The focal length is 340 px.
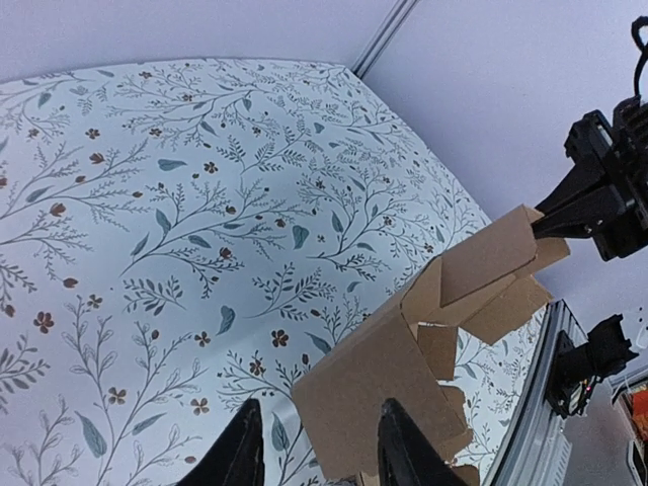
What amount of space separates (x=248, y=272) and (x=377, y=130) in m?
0.420

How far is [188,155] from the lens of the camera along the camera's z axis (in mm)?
360

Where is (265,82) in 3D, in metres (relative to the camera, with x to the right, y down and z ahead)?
(-0.092, -0.258, 0.530)

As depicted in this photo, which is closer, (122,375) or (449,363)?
(122,375)

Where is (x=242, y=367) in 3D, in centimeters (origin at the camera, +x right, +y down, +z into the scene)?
(-6.3, 10.4, 26.1)

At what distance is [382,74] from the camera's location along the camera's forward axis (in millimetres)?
776

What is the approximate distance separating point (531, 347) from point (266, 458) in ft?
1.522

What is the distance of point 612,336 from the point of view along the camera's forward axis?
1.295ft

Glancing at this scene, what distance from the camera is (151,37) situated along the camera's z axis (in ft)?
1.301

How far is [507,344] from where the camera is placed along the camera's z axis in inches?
17.77

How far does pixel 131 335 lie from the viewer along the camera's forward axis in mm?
229

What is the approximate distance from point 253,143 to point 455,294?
1.088ft

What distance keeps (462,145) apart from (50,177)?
0.739 meters

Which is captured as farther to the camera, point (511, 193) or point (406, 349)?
point (511, 193)

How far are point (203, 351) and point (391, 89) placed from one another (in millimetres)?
737

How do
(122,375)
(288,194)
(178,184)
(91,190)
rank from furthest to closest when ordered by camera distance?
(288,194) > (178,184) > (91,190) > (122,375)

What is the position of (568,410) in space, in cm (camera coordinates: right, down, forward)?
(40.8, 28.4, 41.8)

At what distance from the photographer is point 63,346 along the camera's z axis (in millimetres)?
195

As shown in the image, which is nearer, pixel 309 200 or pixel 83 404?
pixel 83 404

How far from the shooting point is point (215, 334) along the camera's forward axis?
265mm

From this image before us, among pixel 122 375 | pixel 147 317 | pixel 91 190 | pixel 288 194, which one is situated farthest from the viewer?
pixel 288 194

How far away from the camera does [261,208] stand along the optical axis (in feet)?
1.211

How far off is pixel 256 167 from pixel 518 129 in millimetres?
544
